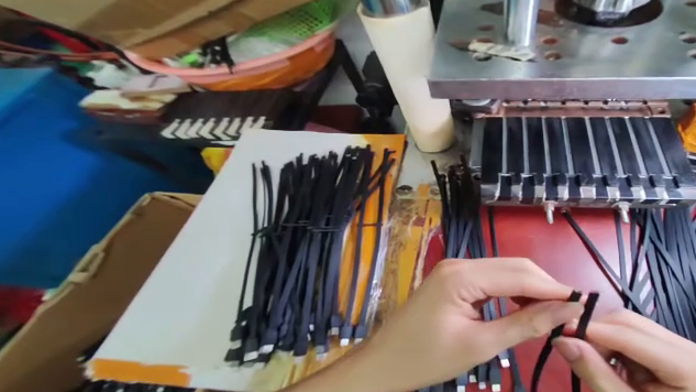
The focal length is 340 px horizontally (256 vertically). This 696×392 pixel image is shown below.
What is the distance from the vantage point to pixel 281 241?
1.434ft

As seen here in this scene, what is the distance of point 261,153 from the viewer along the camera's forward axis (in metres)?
0.559

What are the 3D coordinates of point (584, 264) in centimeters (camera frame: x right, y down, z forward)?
(24.6, 10.2, 31.8)

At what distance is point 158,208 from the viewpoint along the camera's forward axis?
32.95 inches

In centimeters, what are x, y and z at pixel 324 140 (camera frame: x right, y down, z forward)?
(-3.0, -10.4, 53.0)

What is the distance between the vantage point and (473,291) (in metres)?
0.179

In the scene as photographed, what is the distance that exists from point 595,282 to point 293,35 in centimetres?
68.0

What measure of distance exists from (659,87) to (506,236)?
0.842 feet

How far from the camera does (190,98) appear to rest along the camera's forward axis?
0.767m

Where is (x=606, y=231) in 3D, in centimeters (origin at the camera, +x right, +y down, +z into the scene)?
(28.7, 5.8, 32.8)

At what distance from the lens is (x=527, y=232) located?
0.361 m

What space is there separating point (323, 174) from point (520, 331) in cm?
36.6

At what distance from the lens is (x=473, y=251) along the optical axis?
37.4cm

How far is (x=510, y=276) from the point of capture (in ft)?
0.579

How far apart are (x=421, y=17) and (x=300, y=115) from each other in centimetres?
44.8

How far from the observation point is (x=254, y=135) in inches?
22.97

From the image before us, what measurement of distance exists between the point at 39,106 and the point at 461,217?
0.817 meters

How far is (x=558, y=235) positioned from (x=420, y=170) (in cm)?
21.2
